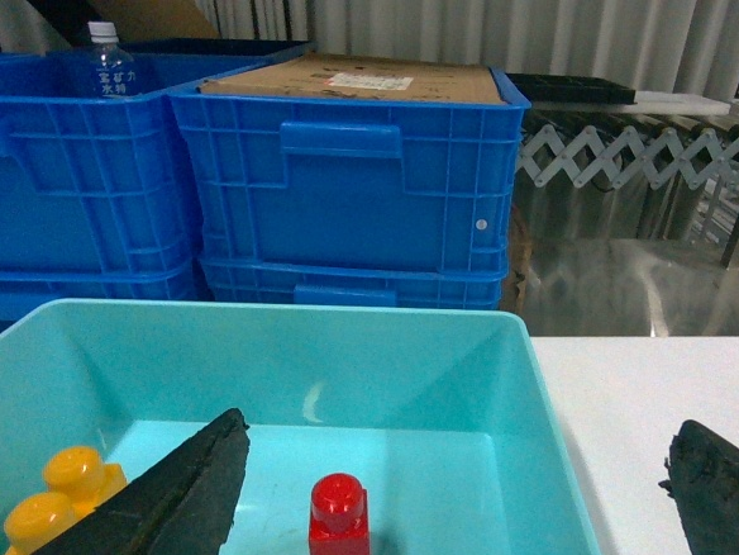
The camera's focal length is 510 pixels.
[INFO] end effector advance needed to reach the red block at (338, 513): 0.091 m
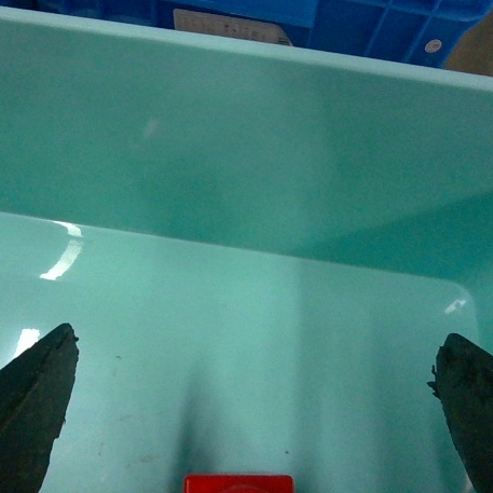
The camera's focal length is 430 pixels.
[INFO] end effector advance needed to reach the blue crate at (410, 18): 0.224 m
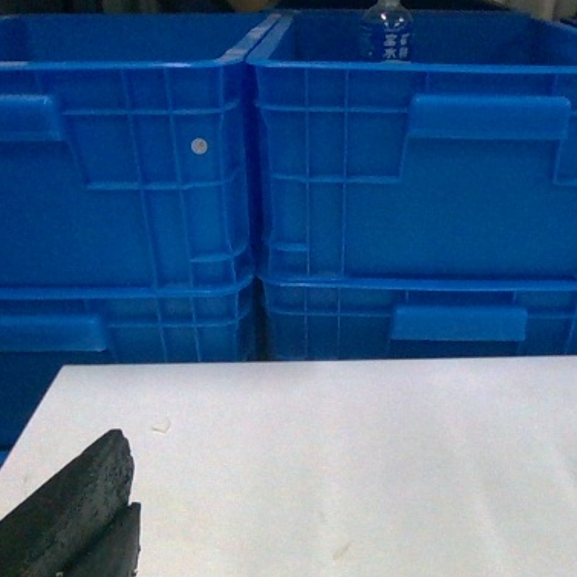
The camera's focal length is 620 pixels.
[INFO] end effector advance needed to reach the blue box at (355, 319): 0.348 m
